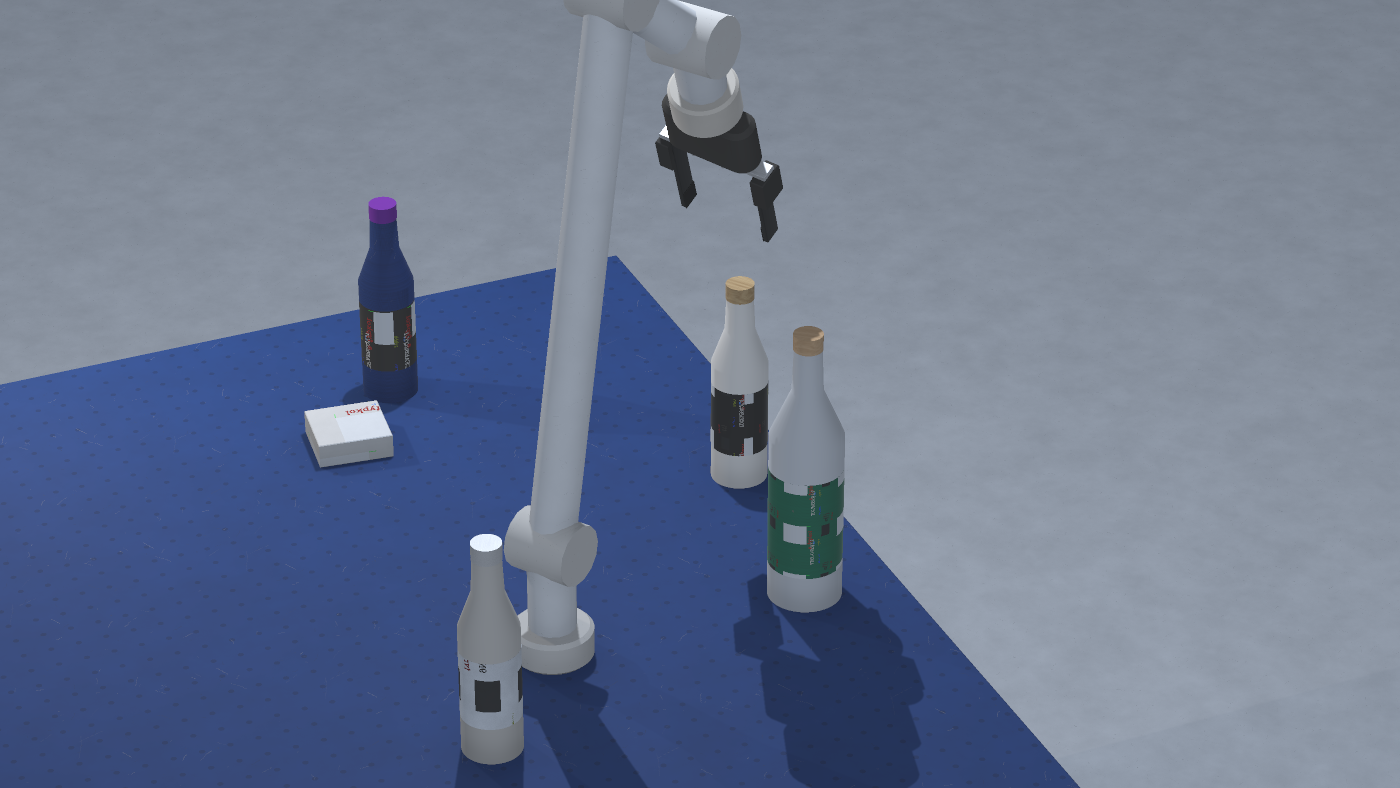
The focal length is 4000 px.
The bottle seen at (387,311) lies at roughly 4.31 meters from the camera.
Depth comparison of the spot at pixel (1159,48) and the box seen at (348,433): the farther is the spot at pixel (1159,48).
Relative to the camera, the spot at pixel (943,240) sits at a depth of 6.28 meters.
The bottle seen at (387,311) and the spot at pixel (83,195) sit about 2.21 meters from each other.
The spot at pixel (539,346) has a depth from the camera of 4.47 meters.
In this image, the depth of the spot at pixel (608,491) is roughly 4.21 meters.
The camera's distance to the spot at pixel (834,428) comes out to 3.93 meters.
